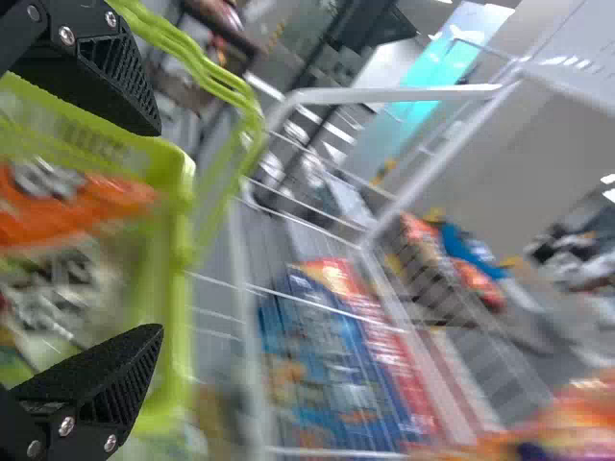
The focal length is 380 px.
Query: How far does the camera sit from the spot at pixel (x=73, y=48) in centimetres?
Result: 10.3 cm
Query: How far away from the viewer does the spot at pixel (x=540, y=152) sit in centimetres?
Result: 188.9 cm
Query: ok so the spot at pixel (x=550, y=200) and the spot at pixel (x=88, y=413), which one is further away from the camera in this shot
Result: the spot at pixel (x=550, y=200)
